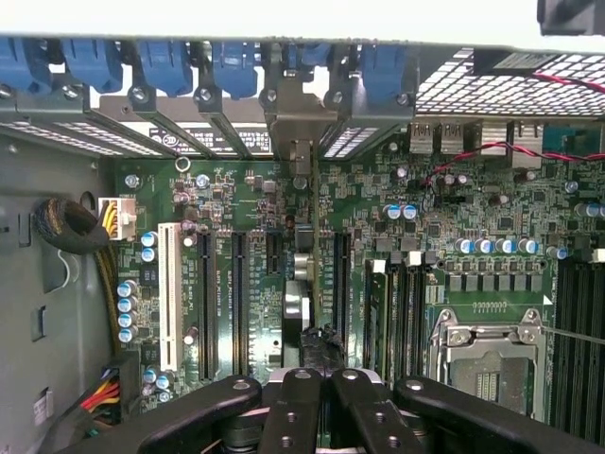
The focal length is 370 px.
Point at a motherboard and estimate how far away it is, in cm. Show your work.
Position in the image: (429, 269)
Opposite edges: (119, 266), (560, 278)
Span in pixels = √((560 - 119)² + (278 - 266)²) = 441 px
Actual span ≈ 27.6 cm
Distance = focal length × actual span / span in pixels = 370 × 27.6 / 441 = 23.2 cm
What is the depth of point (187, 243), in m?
0.21
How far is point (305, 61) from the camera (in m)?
0.11
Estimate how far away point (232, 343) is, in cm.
23.0
